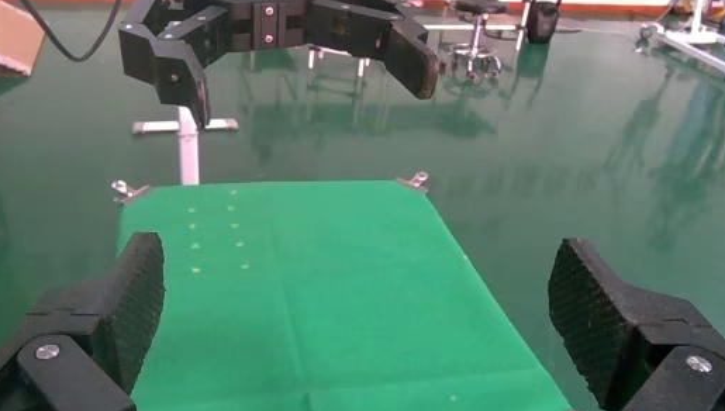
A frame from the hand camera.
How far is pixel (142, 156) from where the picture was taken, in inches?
91.4 in
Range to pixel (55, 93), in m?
2.772 m
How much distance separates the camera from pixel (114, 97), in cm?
276.8 cm
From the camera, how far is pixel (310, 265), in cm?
98.9 cm
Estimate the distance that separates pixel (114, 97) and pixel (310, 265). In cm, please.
215.3 cm
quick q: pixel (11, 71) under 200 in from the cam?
yes
